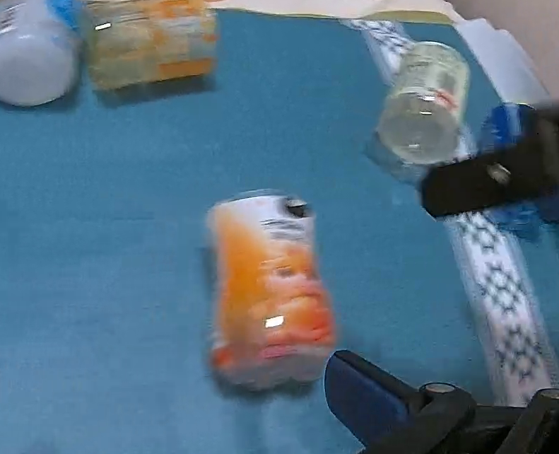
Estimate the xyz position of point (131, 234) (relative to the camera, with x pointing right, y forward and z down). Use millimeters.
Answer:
(-81, 283, 4)

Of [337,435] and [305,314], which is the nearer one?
[305,314]

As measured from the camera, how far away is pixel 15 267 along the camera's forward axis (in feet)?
0.82

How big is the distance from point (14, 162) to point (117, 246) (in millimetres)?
83

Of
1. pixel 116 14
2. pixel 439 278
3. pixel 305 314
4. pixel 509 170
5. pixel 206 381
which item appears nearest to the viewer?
pixel 509 170

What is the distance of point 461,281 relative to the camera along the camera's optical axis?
0.34 m

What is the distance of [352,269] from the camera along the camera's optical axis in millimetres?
319

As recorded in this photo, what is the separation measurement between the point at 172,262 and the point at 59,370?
0.280 feet

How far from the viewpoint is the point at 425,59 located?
371 mm

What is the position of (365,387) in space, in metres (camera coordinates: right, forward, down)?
(0.022, 0.122, 0.038)

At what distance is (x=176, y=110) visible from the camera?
1.109ft

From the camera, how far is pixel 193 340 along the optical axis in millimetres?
264

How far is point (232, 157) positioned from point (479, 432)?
0.26 meters

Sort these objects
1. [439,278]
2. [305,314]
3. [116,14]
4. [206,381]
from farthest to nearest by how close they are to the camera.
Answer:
1. [439,278]
2. [116,14]
3. [206,381]
4. [305,314]

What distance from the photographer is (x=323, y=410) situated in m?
0.27

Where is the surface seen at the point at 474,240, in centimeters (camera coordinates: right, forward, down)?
(14.4, 36.8, 0.9)

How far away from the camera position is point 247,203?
24.9 centimetres

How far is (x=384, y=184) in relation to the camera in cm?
36.5

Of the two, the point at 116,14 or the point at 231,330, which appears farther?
the point at 116,14

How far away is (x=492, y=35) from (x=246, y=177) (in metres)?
0.36

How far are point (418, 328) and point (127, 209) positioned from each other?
0.616ft

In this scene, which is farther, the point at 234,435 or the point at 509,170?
the point at 234,435

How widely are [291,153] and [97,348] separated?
0.18m
